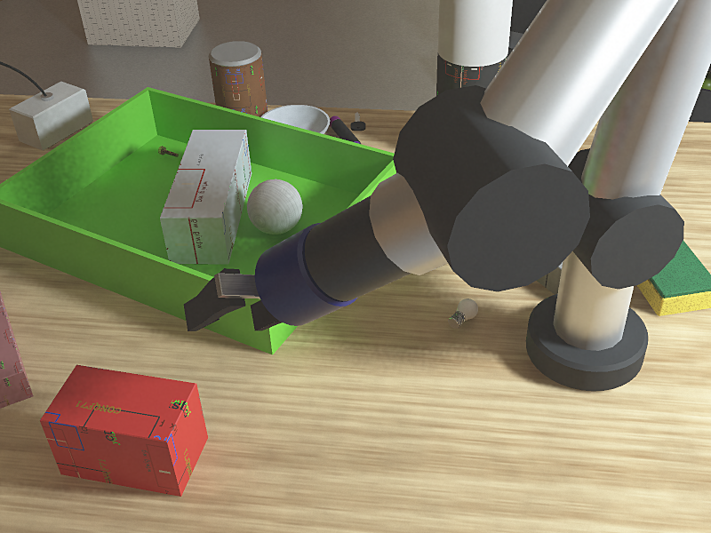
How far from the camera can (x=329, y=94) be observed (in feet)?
9.114

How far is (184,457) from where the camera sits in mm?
764

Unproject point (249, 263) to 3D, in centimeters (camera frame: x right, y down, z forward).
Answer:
(-12.5, -0.4, 101.6)

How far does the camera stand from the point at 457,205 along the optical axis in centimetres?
48.4

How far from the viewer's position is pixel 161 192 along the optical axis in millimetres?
1136

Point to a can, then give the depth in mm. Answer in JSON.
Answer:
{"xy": [238, 77], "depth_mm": 1197}

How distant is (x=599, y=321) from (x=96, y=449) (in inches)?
18.62

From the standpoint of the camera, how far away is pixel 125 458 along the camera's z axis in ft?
2.460

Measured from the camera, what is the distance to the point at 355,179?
110.8 centimetres

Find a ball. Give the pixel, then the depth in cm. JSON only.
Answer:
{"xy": [275, 206], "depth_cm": 101.3}

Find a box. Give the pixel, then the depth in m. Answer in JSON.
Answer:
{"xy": [126, 429], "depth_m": 0.731}

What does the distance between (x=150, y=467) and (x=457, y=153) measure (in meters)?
0.418

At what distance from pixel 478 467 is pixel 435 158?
0.370 meters

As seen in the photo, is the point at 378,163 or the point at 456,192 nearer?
the point at 456,192

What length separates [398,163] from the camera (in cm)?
55.7

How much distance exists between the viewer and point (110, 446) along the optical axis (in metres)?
0.743

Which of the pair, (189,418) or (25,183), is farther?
(25,183)

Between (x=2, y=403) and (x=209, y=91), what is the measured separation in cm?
208.9

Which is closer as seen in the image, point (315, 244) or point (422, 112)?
point (422, 112)

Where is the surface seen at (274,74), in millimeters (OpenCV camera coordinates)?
(-272, -644, 2899)
